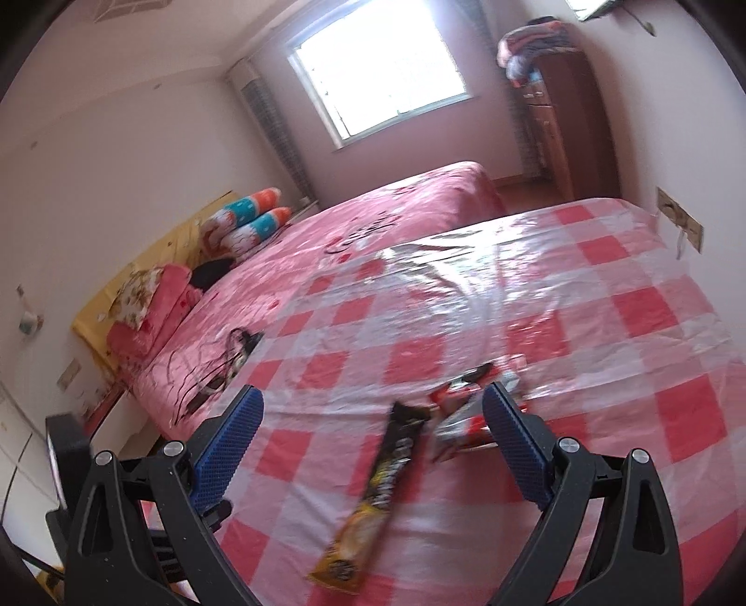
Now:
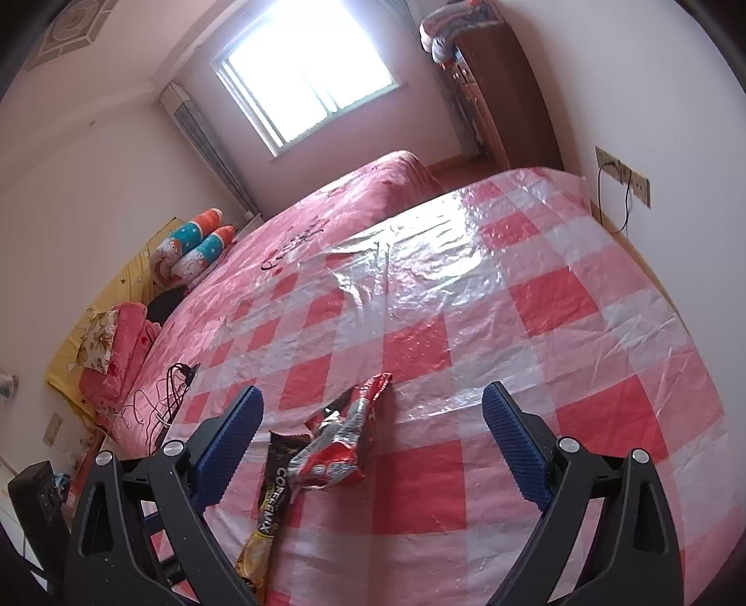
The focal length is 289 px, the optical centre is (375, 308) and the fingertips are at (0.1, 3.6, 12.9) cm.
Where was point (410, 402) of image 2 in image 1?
[537, 381]
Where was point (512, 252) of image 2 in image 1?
[610, 268]
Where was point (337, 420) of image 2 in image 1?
[480, 390]
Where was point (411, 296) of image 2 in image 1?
[523, 292]
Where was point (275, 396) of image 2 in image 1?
[377, 370]
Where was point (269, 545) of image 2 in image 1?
[383, 522]
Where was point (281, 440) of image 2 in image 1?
[405, 410]
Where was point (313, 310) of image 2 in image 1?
[415, 293]
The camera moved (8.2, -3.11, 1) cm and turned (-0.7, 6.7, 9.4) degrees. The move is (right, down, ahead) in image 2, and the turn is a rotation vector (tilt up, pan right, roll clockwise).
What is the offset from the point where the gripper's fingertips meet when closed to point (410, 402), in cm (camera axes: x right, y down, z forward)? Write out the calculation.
Same point in image 1: (537, 381)
Lens distortion: too large to triangulate
Depth ≈ 19.1 cm
Right of the camera ≈ 2.4 cm
Down from the camera ≈ 6.4 cm
From the fingertips = (right, down, depth) - fingertips = (2.4, 6.4, 19.1) - (0.1, 3.6, 12.9) = (2.3, 2.8, 6.2) cm
Between the fingers? no
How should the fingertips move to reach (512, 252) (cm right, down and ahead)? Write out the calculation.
Same point in image 1: (610, 268)
Lens distortion: too large to triangulate
Depth ≈ 24.2 cm
Right of the camera ≈ 12.7 cm
Down from the camera ≈ -5.2 cm
From the fingertips = (right, down, depth) - fingertips = (12.7, -5.2, 24.2) - (0.1, 3.6, 12.9) = (12.6, -8.8, 11.3) cm
Between the fingers? no
